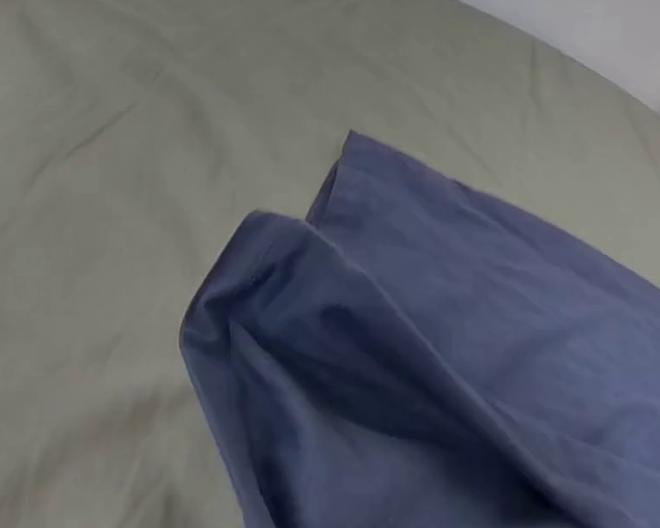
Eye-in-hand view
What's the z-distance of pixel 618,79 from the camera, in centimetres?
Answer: 94.8
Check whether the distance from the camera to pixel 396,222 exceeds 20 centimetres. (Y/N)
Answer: Y
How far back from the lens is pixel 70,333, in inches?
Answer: 6.8
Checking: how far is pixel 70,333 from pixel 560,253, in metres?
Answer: 0.303
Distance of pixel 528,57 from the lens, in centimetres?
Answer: 72.7
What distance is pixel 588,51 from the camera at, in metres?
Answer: 0.925
